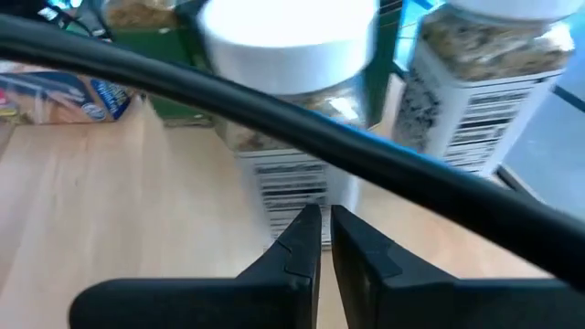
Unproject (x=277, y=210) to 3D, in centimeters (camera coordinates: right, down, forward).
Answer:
(-0.7, 1.6, 10.8)

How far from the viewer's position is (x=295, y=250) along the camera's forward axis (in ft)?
0.227

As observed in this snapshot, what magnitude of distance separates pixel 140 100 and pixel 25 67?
9.2cm

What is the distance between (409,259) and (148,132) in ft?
0.901

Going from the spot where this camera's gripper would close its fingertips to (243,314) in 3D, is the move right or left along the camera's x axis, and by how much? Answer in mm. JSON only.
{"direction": "left", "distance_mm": 17}

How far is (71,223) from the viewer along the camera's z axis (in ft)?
0.709

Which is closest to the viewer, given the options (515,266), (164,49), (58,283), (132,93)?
(515,266)

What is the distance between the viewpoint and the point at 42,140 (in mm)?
280

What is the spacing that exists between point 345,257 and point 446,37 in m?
0.084

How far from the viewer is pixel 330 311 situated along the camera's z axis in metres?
0.130

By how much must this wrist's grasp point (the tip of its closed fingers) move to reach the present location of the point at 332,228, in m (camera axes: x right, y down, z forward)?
(0.001, 0.002, -0.012)

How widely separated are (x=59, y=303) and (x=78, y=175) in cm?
11.0

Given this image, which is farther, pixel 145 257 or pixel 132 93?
pixel 132 93

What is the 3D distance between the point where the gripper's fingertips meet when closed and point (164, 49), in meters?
0.128

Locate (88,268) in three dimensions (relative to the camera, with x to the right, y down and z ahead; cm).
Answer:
(-13.8, 6.7, 19.3)

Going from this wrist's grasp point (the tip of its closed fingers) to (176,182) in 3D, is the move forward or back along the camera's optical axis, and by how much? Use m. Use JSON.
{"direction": "forward", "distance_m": 0.127}

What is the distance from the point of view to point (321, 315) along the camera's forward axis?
12.8cm

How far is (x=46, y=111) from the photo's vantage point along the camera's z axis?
28.1 cm

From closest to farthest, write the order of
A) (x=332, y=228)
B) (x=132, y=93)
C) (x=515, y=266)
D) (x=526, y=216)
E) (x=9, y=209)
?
1. (x=526, y=216)
2. (x=332, y=228)
3. (x=515, y=266)
4. (x=9, y=209)
5. (x=132, y=93)

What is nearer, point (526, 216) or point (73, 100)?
point (526, 216)

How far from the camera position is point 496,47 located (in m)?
0.096

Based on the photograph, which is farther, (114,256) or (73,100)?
(73,100)

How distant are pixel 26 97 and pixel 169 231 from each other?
205 millimetres

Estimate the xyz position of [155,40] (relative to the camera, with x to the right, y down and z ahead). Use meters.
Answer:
(-0.076, -0.067, 0.157)

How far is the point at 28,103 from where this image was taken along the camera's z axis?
0.276m

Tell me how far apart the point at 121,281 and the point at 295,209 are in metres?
0.075

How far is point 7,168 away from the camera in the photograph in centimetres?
25.8
